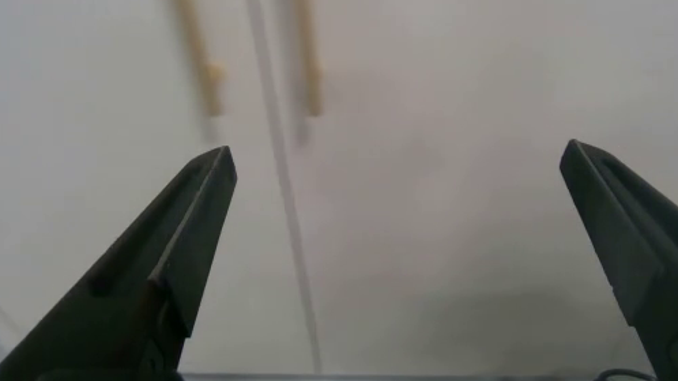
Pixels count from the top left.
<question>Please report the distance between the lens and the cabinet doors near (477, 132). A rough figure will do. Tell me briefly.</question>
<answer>Depth: 364 mm.</answer>
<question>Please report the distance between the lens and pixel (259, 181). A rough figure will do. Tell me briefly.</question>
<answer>Depth: 420 mm.</answer>
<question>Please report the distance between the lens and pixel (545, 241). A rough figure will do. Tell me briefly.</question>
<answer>Depth: 443 mm.</answer>
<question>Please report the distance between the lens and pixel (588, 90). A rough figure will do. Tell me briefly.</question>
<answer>Depth: 329 mm.</answer>
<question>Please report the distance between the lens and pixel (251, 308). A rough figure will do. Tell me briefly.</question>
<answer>Depth: 558 mm.</answer>
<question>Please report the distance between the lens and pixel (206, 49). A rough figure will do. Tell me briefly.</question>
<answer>Depth: 336 mm.</answer>
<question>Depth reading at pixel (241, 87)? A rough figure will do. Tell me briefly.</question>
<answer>Approximately 355 mm.</answer>
